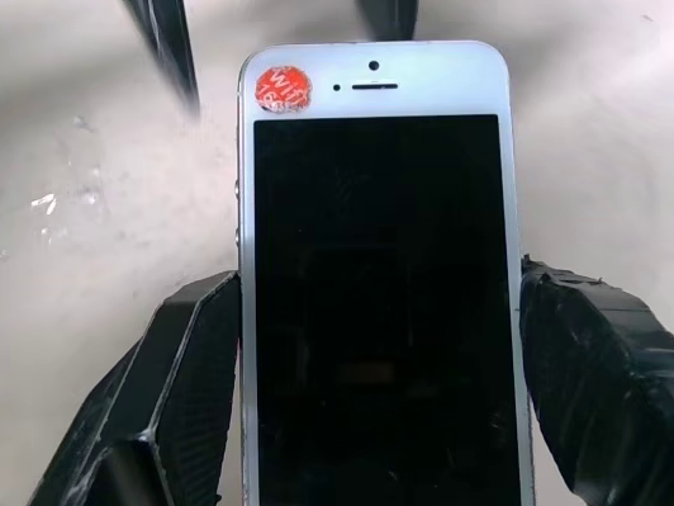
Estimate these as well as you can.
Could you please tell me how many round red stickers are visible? One sticker.
Checking: how far is the spot at (340, 181) from my camera right now? [centimetres] No need to be exact. 10 cm
Tell me how far into the scene the spot at (589, 112) sits, measured from the camera. [centimetres] No need to be exact. 20 cm
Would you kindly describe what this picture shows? A white smartphone with a dark screen and a round red sticker is positioned between black gripper fingers above a pale surface.
Tell me if the phone at (375, 322) is farther away than the spot at (626, 331). (Y/N) Y
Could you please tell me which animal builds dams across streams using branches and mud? Beavers build dams across streams using branches and mud.
Along the viewing direction, how far away is the spot at (145, 388)? [centimetres] No need to be exact. 6 cm
